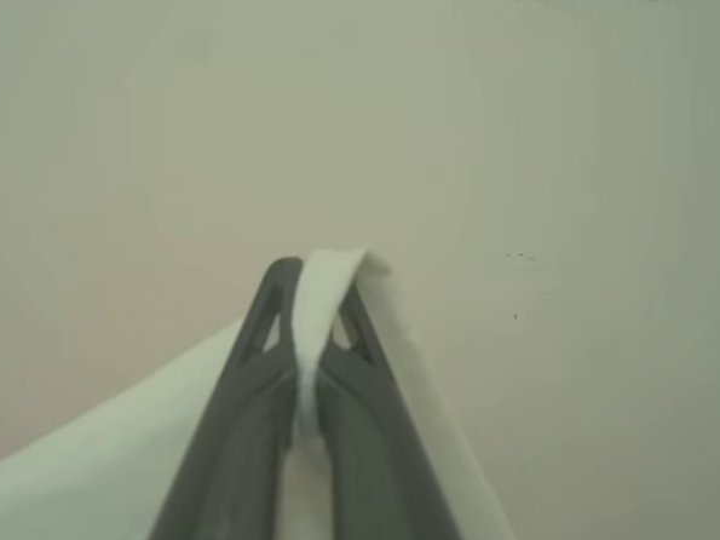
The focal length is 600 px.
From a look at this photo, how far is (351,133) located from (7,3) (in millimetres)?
173

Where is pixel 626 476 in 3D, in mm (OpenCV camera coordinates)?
(144, 112, 328)

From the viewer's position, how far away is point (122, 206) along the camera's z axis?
0.944 feet

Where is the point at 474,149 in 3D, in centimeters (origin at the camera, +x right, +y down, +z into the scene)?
(5.7, -6.0, 29.5)

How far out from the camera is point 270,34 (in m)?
0.268

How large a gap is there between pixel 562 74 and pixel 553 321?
0.411 feet

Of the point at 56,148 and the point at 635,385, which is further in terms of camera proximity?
the point at 635,385

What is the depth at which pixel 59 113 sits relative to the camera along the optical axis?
0.894 feet

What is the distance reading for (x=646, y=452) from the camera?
327 mm

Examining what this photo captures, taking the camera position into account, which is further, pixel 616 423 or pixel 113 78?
pixel 616 423

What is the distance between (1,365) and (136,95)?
0.146 meters

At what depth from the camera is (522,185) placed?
302 mm

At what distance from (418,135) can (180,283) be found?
14.1 centimetres

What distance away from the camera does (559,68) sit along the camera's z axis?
0.934 feet

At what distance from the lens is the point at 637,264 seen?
12.19 inches

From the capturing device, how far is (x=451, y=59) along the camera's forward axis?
279 mm

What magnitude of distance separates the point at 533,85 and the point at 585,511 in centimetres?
22.8

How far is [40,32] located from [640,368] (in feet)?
1.133

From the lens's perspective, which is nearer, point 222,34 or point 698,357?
point 222,34

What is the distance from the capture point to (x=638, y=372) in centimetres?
32.1

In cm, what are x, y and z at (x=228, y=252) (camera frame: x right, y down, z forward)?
(-6.8, -1.0, 30.1)
